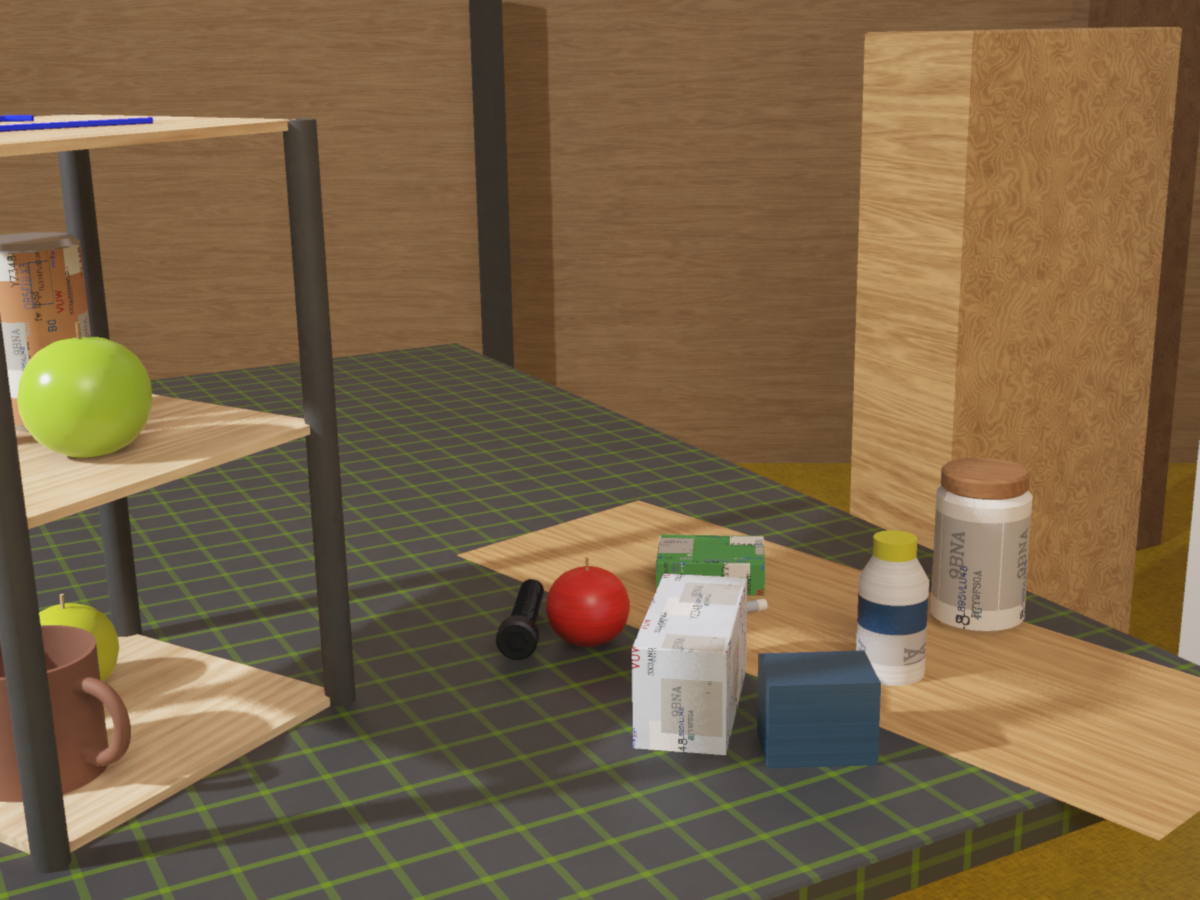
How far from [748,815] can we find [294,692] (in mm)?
343

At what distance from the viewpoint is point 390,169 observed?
13.876 feet

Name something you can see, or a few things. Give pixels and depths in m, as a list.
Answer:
- bottle (893,609): 1.017 m

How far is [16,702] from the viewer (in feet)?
2.59

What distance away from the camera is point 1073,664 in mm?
1062

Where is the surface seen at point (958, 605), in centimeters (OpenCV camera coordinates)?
(27.1, 11.8, 111.1)

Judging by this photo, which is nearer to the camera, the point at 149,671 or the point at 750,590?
the point at 149,671

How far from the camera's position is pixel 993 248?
7.374 ft

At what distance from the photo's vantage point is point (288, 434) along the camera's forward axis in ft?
3.10

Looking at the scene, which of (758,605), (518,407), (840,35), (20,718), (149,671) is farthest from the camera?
(840,35)

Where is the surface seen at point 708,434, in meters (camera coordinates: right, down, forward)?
(0.324, -0.046, 4.392)

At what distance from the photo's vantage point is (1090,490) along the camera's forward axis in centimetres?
247.8

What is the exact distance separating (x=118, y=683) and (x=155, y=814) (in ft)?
0.62

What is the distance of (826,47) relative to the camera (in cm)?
406.9

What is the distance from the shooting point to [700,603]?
99.7 centimetres

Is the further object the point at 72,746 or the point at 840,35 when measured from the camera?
the point at 840,35

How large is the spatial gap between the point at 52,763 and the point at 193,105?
3699 mm

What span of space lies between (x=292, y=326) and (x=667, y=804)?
3.67 metres
